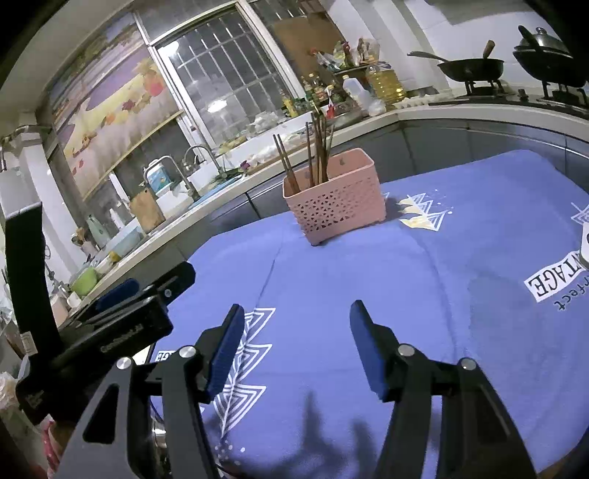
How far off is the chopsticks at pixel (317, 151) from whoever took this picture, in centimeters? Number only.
40.4

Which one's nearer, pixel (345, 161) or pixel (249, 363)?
pixel (249, 363)

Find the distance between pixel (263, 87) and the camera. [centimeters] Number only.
129.7

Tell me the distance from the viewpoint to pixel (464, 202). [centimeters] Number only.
31.1

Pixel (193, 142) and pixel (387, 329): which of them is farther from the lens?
pixel (193, 142)

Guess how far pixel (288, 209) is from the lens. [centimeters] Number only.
90.9

